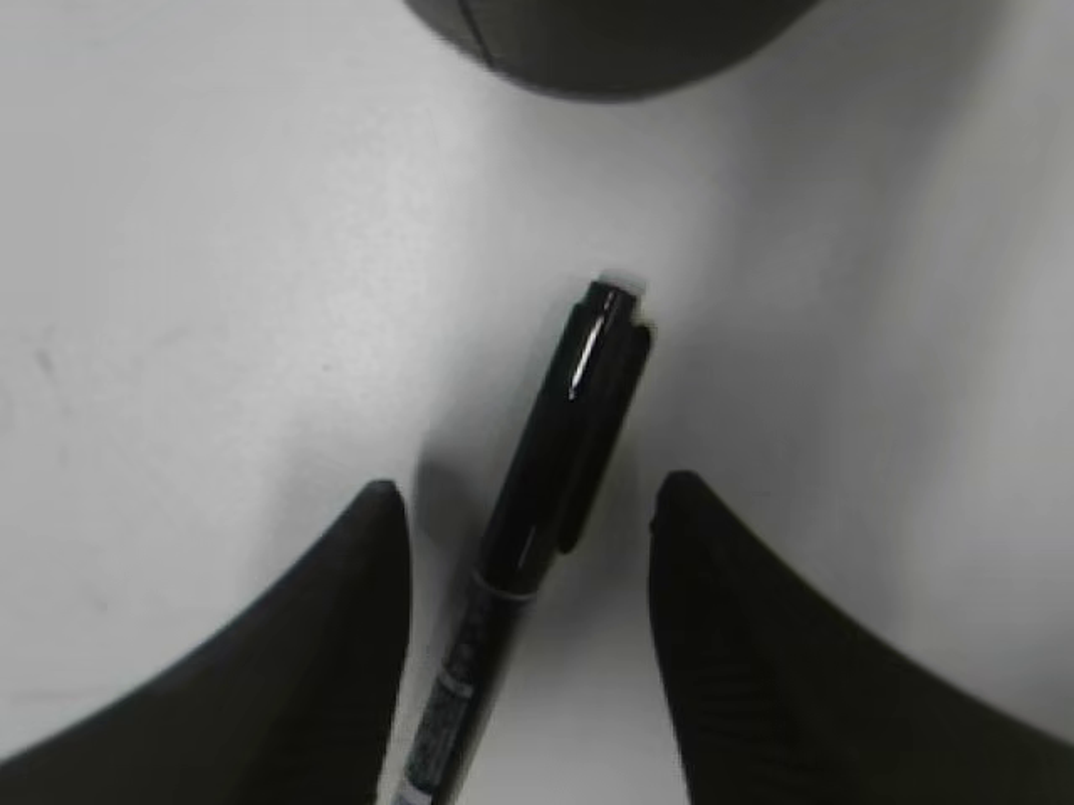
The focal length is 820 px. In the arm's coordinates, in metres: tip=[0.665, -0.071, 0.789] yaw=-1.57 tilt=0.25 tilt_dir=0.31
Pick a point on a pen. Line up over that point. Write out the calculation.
Pen: at (534, 503)
Where the gripper would land: (533, 534)
Gap right in the image ≈ 0.000 m
Gap up in the image ≈ 0.005 m
Image right, in the arm's axes = (cos(yaw), sin(yaw)) = (cos(-1.57), sin(-1.57)) = (0.001, -1.000)
Image up, in the arm's axes = (-sin(yaw), cos(yaw)) = (1.000, 0.001)
Move = gap right * image right + gap up * image up = 0.000 * (0.001, -1.000) + 0.005 * (1.000, 0.001) = (0.005, 0.000) m
Goal = tip + move = (0.665, -0.071) + (0.005, 0.000) = (0.670, -0.071) m
Distance to move = sqrt(0.005^2 + 0.000^2) = 0.005 m
Lined up already (within 0.02 m)? 0.005 < 0.02, so yes
